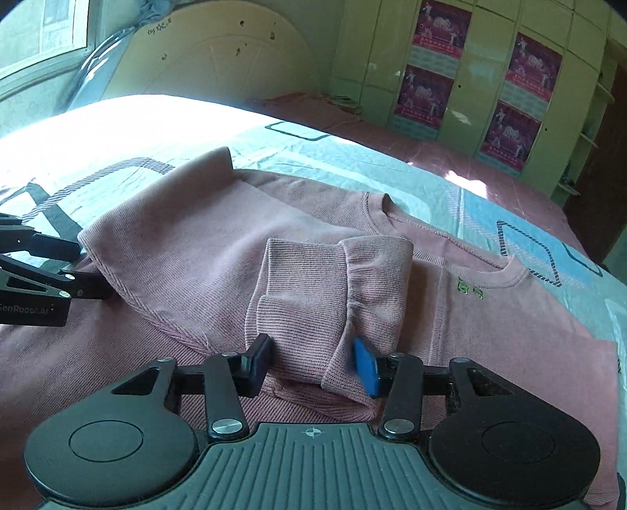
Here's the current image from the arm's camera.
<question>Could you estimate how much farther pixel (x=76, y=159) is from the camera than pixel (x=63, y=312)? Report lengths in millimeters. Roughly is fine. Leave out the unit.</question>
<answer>194</answer>
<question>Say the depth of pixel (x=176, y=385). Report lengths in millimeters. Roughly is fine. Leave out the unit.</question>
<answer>78</answer>
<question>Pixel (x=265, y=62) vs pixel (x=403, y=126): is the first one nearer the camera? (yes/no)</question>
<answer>Yes.</answer>
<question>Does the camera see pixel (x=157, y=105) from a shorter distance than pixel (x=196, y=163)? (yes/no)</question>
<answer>No.</answer>
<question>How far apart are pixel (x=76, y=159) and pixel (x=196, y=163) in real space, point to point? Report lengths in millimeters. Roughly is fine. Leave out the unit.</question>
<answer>263</answer>
